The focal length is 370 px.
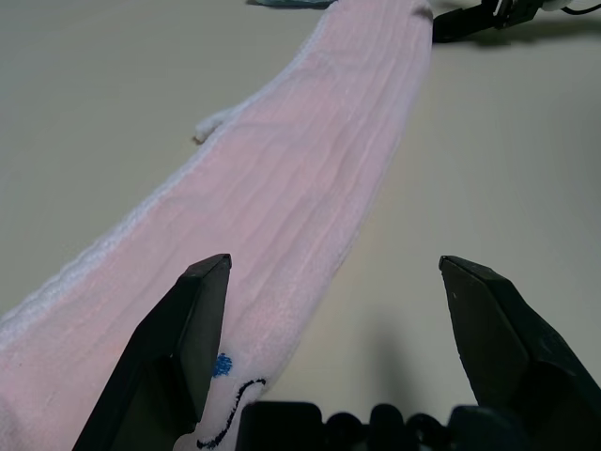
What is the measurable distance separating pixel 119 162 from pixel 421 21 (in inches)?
13.59

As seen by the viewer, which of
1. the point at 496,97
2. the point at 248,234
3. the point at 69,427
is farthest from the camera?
the point at 496,97

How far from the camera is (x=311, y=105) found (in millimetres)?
280

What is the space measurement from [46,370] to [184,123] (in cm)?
18.8

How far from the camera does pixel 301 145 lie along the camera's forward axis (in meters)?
0.25

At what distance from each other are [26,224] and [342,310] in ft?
0.62

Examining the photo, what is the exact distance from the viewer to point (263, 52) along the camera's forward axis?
36.3cm

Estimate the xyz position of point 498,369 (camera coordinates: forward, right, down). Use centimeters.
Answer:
(8.2, 4.4, 3.1)

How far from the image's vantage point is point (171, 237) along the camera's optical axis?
7.81 inches

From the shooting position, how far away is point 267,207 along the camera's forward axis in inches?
8.24

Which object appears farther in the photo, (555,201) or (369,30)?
(369,30)

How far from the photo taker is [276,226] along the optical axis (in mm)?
199

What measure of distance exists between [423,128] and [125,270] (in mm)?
218

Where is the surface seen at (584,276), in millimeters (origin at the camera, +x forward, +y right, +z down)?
(184, 142, 24)

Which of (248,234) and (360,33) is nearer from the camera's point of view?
(248,234)

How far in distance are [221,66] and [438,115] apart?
20.0 cm

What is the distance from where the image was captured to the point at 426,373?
15.4 cm

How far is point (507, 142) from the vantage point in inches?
10.17

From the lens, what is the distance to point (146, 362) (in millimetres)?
71

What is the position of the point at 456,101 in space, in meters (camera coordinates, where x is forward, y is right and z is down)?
(0.295, 0.125, -0.101)

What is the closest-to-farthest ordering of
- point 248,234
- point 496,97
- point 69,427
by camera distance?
point 69,427 → point 248,234 → point 496,97

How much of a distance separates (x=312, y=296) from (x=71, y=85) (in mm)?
304
